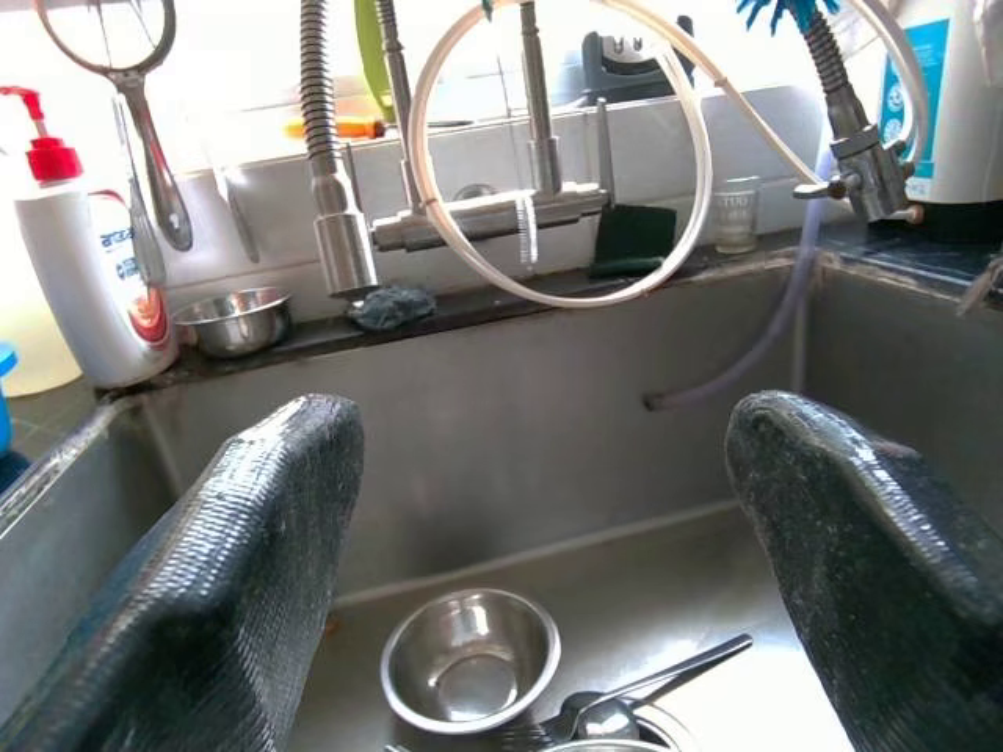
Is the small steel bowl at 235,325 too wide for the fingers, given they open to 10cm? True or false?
False.
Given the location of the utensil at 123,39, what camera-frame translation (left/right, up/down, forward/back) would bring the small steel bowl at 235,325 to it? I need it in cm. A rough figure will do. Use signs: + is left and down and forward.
7, -19, -3
